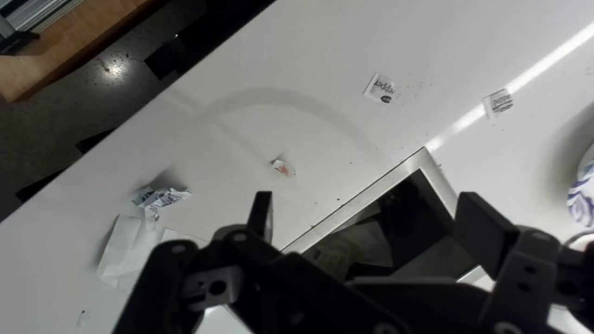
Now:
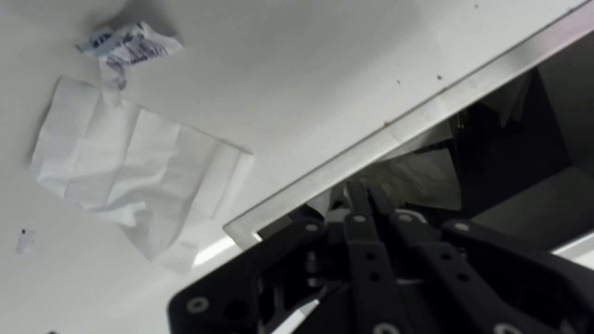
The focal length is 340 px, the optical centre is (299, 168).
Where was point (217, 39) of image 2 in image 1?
[211, 189]
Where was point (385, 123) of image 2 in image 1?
[312, 226]
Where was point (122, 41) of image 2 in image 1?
[159, 197]
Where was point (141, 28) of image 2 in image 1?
[170, 191]
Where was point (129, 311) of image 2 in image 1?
out of view
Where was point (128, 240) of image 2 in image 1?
hidden
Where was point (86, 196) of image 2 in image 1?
[130, 284]
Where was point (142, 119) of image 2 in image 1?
[166, 235]
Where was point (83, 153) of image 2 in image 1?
[130, 258]
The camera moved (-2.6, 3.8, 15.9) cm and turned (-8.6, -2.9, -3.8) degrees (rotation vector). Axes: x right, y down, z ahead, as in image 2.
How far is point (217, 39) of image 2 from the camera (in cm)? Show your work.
In image 1: (211, 189)
Lens distortion: small
Without the rotation = (211, 189) rotated by (8.6, 2.9, 3.8) degrees = (229, 133)
Parallax in y = 133 − 39 = 94 px
Pixels from centre = 133 − 168 = -35 px
Depth = (focal length × move down − pixels from centre × move ahead) ÷ parallax = (340 × 3.8 − (-35) × 15.9) ÷ 94 = (1292 − (-556.5)) ÷ 94 = 1848.5 ÷ 94 = 19.7 cm
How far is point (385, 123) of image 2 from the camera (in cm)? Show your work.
In image 1: (312, 226)
Lens distortion: small
Without the rotation = (312, 226) rotated by (8.6, 2.9, 3.8) degrees = (327, 176)
Parallax in x = 327 − 385 = -58 px
Pixels from centre = 327 − 299 = 28 px
Depth = (focal length × move right − pixels from centre × move ahead) ÷ parallax = (340 × (-2.6) − 28 × 15.9) ÷ (-58) = (-884 − 445.2) ÷ (-58) = -1329.2 ÷ (-58) = 22.9 cm
